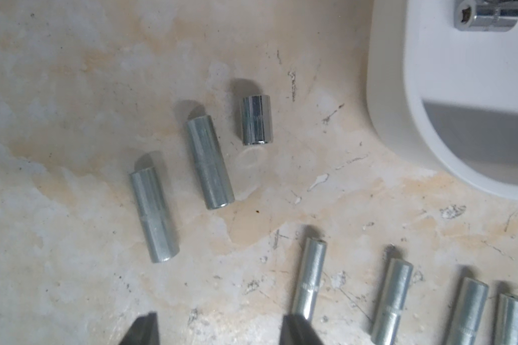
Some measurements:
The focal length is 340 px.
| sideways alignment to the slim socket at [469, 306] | 5.4 inches right. |
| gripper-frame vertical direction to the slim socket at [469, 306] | Down. |
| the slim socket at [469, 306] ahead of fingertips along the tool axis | 2.7 inches. |
